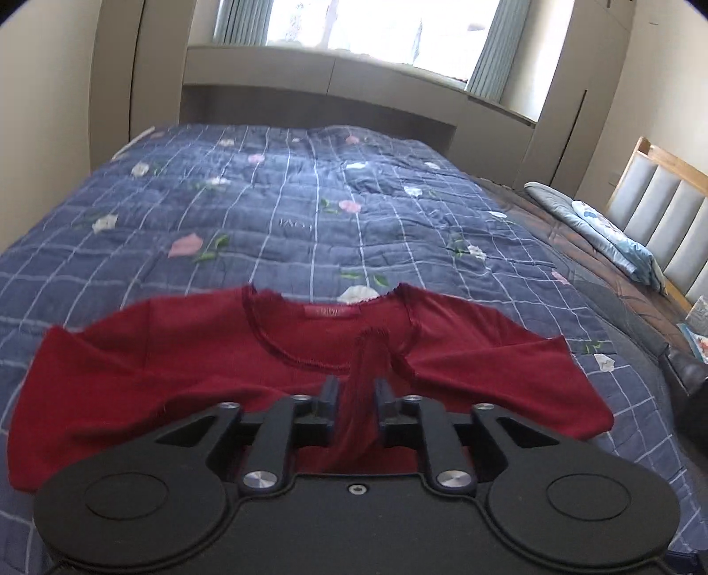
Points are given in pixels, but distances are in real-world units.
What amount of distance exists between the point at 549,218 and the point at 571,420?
3.323ft

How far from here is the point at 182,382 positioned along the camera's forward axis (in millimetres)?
216

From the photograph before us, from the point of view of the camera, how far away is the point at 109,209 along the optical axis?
1.321 ft

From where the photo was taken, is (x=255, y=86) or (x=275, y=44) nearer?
(x=255, y=86)

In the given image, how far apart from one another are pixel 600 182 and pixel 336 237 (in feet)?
6.582

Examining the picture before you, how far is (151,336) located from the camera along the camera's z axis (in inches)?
9.61

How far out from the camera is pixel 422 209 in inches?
24.56

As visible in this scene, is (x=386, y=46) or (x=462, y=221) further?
(x=386, y=46)

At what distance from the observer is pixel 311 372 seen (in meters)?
0.275

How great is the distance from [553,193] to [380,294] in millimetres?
1218

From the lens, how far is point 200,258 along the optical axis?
0.361 meters

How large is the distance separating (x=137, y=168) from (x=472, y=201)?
768mm

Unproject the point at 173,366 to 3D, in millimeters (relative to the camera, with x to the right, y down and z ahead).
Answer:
(-150, 49, 234)

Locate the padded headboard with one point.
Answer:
(664, 212)

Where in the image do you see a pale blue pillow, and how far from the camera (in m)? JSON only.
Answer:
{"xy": [600, 227], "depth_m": 0.964}

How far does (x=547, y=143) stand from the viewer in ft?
5.026

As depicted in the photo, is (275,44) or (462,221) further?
(275,44)

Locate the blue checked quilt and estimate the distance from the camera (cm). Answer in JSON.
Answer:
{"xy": [310, 212], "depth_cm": 52.3}

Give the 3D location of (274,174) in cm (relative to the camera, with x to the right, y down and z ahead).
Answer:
(-17.7, -27.6, 64.3)

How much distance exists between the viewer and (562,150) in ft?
5.127
